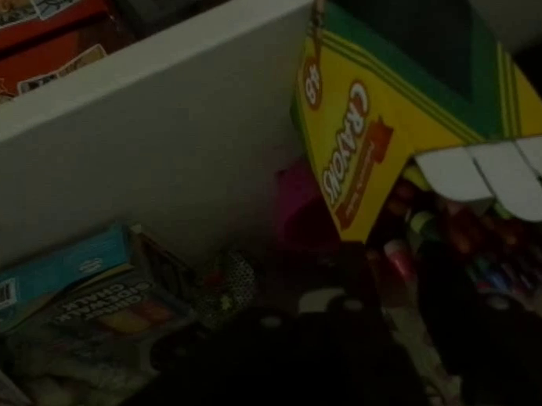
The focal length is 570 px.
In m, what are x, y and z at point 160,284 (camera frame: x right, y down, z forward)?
(-0.058, 0.043, 0.304)

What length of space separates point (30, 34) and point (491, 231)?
15.01 inches

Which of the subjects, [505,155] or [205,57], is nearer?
[505,155]

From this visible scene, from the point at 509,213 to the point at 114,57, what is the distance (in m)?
0.16

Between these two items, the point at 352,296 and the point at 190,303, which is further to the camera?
the point at 190,303

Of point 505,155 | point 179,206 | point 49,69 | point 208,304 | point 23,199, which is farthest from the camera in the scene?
point 49,69

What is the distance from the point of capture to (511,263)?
198 mm

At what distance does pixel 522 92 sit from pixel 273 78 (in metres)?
0.10

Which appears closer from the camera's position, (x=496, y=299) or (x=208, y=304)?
(x=496, y=299)

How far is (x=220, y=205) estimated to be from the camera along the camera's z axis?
306mm

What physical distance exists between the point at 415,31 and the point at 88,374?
0.979ft

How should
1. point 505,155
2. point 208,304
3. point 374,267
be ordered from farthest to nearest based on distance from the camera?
point 208,304 > point 374,267 > point 505,155

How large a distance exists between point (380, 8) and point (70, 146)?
0.14 meters

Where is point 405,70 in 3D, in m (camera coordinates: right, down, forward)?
(0.044, -0.044, 0.187)

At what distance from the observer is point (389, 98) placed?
17.9 centimetres

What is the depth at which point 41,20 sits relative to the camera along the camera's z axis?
44.1 cm

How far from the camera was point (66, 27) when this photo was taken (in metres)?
0.44

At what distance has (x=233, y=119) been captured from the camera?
25.6cm

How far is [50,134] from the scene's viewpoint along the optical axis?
0.766 ft

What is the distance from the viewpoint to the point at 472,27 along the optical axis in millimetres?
203

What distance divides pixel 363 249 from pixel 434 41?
8.4cm

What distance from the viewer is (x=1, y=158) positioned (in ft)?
0.78

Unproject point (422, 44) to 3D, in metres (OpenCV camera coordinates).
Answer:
(0.052, -0.054, 0.194)
